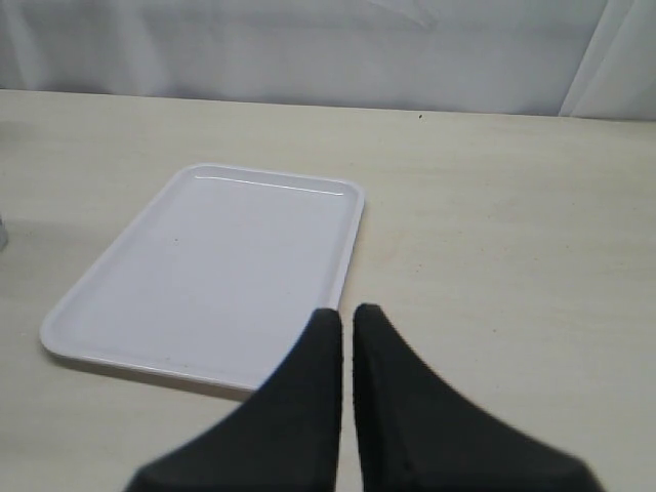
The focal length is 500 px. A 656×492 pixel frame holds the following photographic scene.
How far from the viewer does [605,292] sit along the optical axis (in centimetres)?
40.2

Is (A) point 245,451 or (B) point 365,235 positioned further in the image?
(B) point 365,235

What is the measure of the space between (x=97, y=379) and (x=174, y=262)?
11.7 cm

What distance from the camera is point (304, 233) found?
0.457 m

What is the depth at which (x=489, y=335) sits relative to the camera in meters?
0.361

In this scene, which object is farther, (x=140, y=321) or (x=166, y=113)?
(x=166, y=113)

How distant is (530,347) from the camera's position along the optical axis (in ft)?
1.159

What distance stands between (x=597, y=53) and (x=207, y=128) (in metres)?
0.486

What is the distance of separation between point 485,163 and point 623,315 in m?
0.239

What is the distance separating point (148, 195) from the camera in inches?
19.72

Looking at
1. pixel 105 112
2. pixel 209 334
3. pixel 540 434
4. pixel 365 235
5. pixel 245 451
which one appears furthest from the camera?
pixel 105 112

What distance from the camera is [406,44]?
0.636 m

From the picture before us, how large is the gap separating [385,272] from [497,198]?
0.559 feet

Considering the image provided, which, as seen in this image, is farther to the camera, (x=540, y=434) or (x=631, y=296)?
(x=631, y=296)

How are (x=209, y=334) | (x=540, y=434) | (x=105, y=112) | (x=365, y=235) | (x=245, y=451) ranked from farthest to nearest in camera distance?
1. (x=105, y=112)
2. (x=365, y=235)
3. (x=209, y=334)
4. (x=540, y=434)
5. (x=245, y=451)

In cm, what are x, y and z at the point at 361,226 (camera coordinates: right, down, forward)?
(3.2, 0.2, 46.6)

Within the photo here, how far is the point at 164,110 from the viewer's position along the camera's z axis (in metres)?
0.671

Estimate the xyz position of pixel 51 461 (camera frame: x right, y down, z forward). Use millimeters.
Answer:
(-152, 132, 282)

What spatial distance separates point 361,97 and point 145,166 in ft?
0.993

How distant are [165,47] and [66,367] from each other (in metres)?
0.471

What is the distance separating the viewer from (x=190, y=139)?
1.975 ft

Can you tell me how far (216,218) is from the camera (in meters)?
0.471

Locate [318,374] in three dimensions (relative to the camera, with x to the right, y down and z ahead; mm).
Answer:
(-1, 25, 83)
